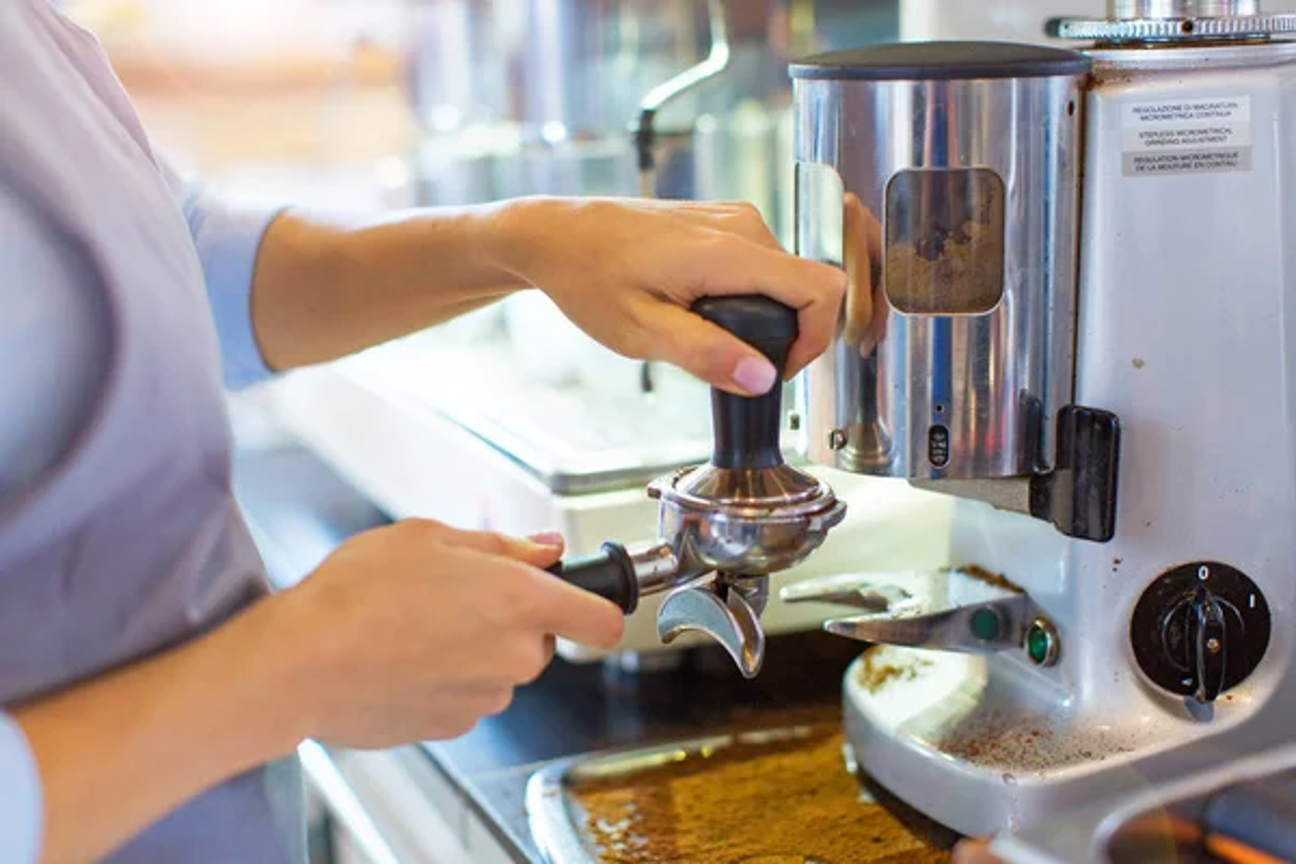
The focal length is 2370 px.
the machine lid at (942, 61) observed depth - 101.5 centimetres
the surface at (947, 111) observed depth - 101.5 centimetres
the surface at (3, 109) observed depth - 93.5 centimetres
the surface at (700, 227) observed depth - 101.0 centimetres
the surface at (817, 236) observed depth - 106.9 centimetres
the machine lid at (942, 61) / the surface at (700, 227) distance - 12.6 centimetres
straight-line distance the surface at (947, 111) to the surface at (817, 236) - 8.9 centimetres
